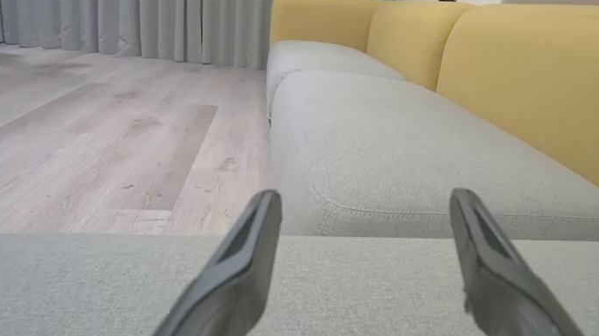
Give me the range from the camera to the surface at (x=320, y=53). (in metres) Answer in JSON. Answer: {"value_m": 1.98}
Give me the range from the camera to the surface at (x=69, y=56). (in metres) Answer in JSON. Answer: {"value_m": 3.17}
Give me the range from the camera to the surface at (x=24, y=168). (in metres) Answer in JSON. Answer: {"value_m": 1.37}
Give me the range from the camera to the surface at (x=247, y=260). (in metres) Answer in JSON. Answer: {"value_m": 0.08}
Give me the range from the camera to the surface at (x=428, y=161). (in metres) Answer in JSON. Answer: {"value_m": 0.66}
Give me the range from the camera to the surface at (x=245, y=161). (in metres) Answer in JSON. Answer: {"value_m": 1.57}
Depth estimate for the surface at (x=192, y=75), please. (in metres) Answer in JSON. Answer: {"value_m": 3.03}
